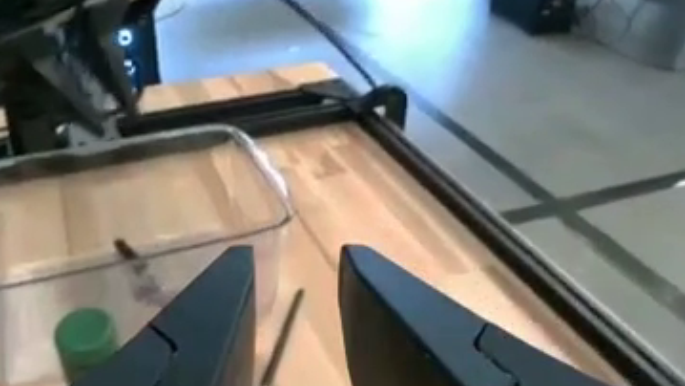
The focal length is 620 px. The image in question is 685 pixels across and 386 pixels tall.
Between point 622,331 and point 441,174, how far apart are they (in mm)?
226

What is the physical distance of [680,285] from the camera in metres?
1.86

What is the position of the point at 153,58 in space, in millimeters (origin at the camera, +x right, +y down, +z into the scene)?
(-724, -515, 2292)

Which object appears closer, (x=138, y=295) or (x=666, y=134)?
(x=138, y=295)

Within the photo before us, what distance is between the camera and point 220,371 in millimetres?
64

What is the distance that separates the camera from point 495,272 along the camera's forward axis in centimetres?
55.0

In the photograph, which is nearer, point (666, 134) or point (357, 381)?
point (357, 381)

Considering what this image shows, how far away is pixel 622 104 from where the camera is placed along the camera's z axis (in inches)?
112.02

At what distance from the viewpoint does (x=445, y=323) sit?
0.08m

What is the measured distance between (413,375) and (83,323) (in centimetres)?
30.3

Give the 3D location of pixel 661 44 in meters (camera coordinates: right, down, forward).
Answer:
(1.552, -0.733, 3.288)

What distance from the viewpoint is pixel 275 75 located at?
2.860 feet

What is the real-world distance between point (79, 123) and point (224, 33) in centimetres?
312.8

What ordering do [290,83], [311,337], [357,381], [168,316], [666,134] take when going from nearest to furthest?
[168,316] < [357,381] < [311,337] < [290,83] < [666,134]

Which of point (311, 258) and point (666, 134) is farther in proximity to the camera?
point (666, 134)

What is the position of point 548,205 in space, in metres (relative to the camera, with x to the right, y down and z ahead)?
(0.662, 0.039, 2.154)

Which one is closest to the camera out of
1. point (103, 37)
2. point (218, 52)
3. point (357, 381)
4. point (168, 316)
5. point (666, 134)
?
point (168, 316)

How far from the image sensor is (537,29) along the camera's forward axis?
353.5 cm

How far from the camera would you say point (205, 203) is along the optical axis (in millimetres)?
578

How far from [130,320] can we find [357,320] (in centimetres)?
35.3

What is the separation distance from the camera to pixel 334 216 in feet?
1.97

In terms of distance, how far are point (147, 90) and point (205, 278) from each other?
770 mm

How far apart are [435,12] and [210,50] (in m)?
1.44
